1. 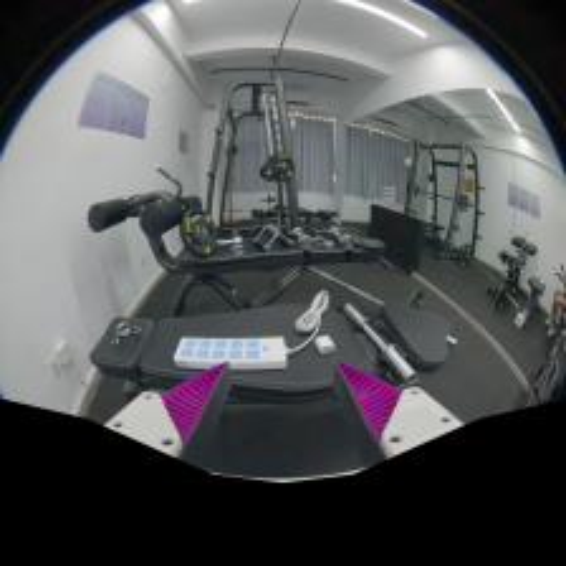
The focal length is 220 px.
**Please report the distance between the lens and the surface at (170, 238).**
2426 mm

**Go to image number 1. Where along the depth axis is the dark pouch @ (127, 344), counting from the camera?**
560 mm

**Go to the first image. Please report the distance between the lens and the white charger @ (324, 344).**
578 mm

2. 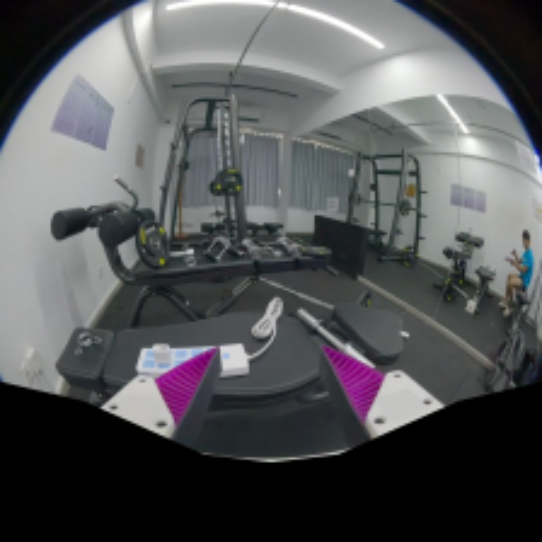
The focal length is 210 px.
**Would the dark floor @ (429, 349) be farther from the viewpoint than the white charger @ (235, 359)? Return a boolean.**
true

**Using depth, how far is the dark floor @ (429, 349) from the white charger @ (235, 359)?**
1655 mm

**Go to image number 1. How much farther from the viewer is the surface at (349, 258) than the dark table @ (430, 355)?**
632 mm

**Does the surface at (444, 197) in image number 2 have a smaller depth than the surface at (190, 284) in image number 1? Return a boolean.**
false

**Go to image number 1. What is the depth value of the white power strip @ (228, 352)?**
547 mm

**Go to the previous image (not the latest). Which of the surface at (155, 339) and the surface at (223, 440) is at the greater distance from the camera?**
the surface at (223, 440)

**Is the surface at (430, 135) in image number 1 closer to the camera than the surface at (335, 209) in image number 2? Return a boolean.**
false

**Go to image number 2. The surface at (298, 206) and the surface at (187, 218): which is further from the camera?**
the surface at (298, 206)

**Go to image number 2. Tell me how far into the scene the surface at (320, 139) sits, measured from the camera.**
4506 mm

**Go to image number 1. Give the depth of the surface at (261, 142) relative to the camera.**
3945 mm

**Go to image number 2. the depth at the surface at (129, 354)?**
483 mm

